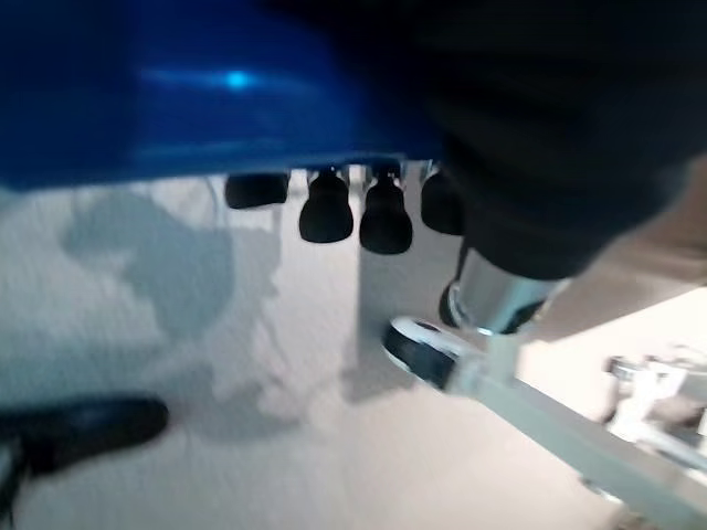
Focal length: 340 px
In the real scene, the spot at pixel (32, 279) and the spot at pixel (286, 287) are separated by 232 millimetres, point to point.
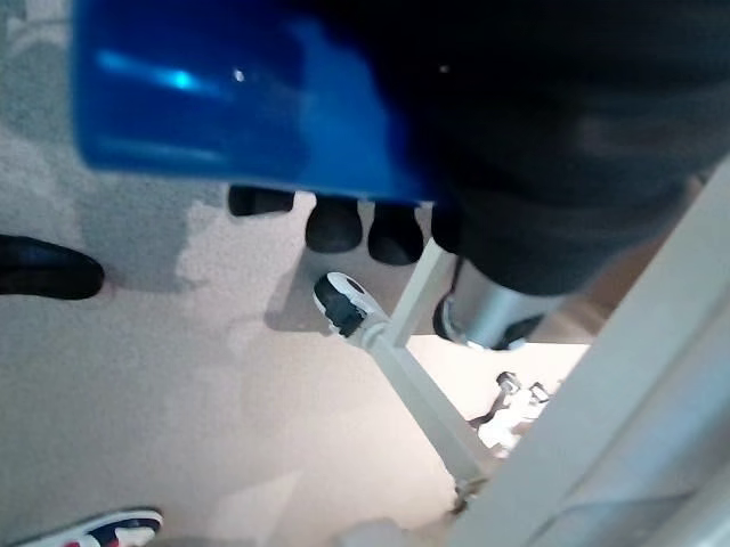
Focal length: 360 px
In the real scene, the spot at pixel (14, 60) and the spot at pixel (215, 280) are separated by 300 millimetres, point to point.
